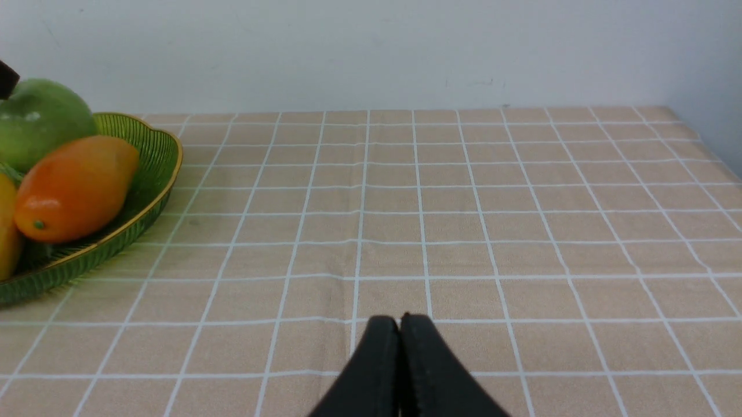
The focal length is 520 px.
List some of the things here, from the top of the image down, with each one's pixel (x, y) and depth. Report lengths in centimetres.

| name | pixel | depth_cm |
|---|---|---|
| green fruit | [39, 116] | 40.9 |
| yellow fruit | [11, 241] | 36.1 |
| green woven basket | [41, 269] | 32.9 |

